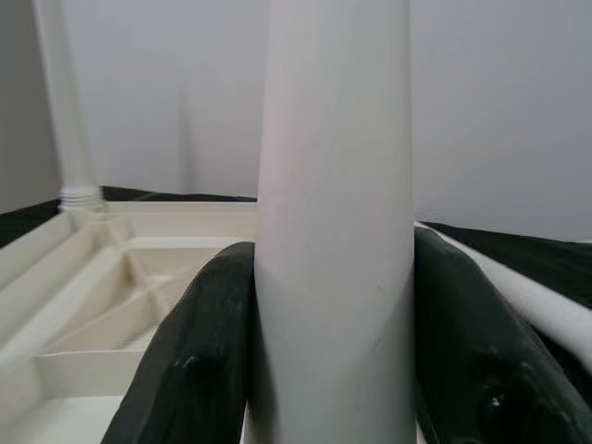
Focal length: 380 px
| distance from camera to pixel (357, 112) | 2.8 inches. |
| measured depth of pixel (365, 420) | 2.7 inches. |
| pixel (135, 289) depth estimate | 14.3 inches. |
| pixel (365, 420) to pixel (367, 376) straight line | 0.3 inches. |
